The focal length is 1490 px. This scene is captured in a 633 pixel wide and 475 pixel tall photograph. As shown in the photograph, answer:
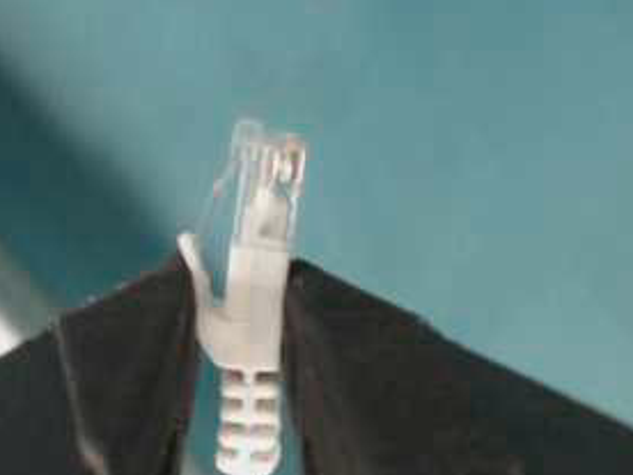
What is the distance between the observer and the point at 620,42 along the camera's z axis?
0.766ft

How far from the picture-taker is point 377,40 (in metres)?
0.235

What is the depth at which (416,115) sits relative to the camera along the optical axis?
235 mm

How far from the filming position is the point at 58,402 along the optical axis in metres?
0.100

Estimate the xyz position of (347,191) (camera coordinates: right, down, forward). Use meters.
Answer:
(0.005, -0.007, 0.236)

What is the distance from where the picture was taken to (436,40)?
235 mm

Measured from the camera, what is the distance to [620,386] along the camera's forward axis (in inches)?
9.24

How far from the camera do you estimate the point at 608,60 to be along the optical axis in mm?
234

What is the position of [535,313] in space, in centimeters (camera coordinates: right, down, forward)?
(3.4, 1.2, 23.5)

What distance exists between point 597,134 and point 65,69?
85 millimetres

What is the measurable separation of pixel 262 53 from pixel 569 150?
0.050 metres

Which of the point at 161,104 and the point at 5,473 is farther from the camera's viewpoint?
the point at 161,104

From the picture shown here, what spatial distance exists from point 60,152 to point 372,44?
0.053 metres

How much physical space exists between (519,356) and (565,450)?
14.2 cm

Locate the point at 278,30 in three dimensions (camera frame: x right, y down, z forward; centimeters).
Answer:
(-0.6, -3.3, 23.6)

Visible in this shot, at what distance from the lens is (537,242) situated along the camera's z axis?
235 millimetres

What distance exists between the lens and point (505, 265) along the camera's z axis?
23.5cm

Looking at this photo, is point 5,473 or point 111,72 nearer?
point 5,473

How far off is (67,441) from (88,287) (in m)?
0.146
